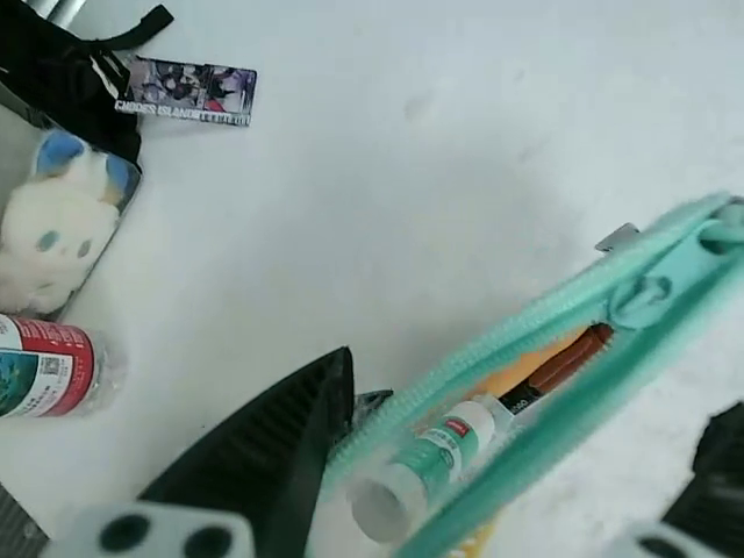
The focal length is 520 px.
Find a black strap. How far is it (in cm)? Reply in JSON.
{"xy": [140, 30], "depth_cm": 44.4}
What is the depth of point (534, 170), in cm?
32.7
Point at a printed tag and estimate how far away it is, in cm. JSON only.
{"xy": [192, 92], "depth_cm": 39.5}
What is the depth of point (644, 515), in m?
0.267
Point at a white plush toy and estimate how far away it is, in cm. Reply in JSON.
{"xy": [58, 222], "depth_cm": 35.9}
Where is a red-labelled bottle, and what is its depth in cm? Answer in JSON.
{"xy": [47, 366], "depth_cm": 31.7}
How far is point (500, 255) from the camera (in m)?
0.320
